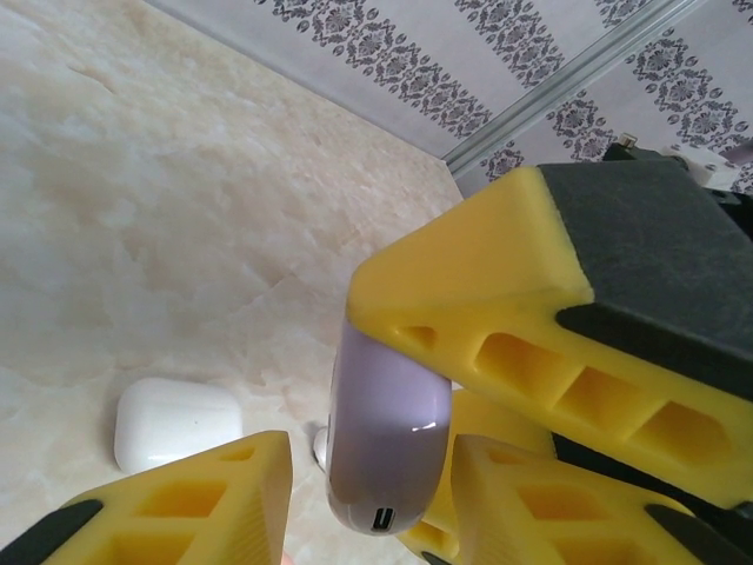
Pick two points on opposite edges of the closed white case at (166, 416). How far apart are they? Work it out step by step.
True size ~ 5.7 cm
Opposite edges: (114, 434), (234, 394)
Size in the image = sqrt((234 - 114)**2 + (434 - 394)**2) = 126 px
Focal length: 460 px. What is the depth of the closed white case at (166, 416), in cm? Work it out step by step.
Depth = focal length * true size / size in the image = 460 * 5.7 / 126 = 20.8 cm
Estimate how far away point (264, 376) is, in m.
0.282
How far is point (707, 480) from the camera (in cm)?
6.3
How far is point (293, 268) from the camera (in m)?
0.354
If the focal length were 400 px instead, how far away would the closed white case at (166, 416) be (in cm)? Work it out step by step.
Depth = focal length * true size / size in the image = 400 * 5.7 / 126 = 18.1 cm
